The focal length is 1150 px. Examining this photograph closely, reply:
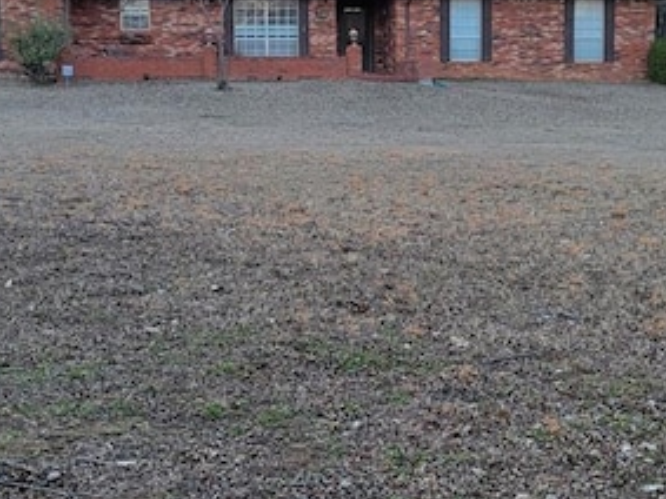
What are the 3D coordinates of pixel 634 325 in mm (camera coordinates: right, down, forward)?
(1411, 359, 5591)

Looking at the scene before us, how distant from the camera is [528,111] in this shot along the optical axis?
2118 cm

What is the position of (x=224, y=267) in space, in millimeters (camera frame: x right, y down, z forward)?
(-627, 102, 6633)

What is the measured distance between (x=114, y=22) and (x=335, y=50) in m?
5.48

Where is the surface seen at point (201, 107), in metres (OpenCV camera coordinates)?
(-2.35, -2.54, 20.43)

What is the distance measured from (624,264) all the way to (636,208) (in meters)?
2.43

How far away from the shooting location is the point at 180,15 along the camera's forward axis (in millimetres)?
27462

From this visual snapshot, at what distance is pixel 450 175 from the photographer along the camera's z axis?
11.2 meters

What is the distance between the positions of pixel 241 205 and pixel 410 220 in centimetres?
138

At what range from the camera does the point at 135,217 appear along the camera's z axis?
8202 mm

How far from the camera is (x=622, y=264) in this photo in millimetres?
7004

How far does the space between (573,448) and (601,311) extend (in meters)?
1.98

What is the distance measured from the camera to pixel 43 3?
2584cm

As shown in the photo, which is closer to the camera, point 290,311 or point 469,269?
point 290,311

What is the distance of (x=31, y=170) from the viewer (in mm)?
10752

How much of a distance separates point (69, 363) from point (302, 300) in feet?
5.01

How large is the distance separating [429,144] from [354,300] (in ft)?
30.5

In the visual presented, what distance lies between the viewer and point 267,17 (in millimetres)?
28189

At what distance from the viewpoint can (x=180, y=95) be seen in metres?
22.1

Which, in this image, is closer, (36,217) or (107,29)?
(36,217)

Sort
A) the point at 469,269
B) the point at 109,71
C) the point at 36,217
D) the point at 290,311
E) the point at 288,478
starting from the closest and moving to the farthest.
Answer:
the point at 288,478 → the point at 290,311 → the point at 469,269 → the point at 36,217 → the point at 109,71

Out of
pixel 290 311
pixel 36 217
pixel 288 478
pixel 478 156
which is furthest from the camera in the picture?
pixel 478 156

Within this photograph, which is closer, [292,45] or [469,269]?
[469,269]
